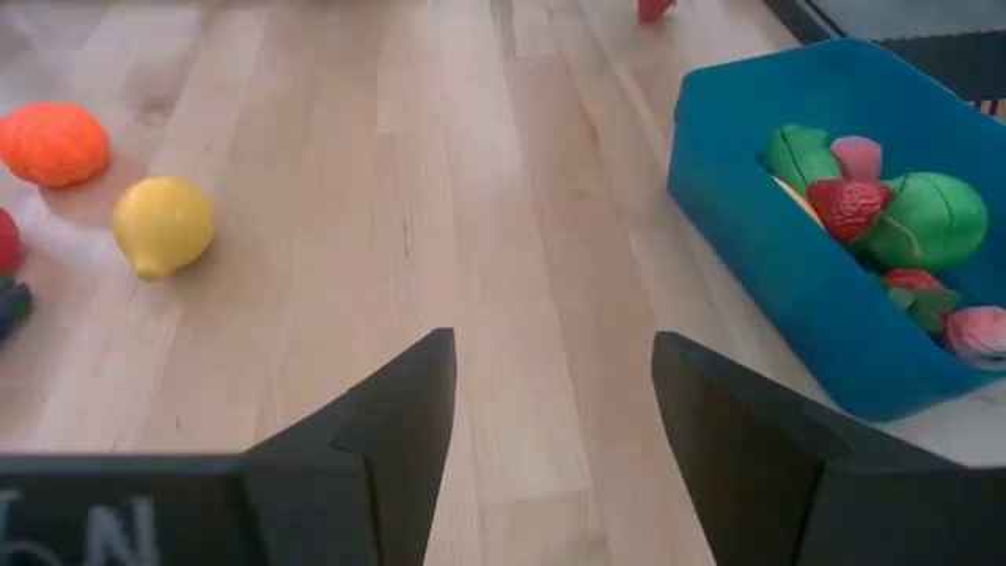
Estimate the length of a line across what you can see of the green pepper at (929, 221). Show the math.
Real size ≈ 5.0 cm
Edge pixels: (907, 268), (952, 176)
Size in pixels = √((952 - 907)² + (268 - 176)²) = 102 px
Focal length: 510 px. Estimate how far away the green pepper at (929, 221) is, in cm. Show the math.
Distance = focal length × real size / size in pixels = 510 × 5.0 / 102 = 25.0 cm
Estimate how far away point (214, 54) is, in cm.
40.1
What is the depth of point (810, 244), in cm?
21.1
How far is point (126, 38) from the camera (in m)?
0.414
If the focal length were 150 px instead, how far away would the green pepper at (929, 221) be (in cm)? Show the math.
Distance = focal length × real size / size in pixels = 150 × 5.0 / 102 = 7.4 cm
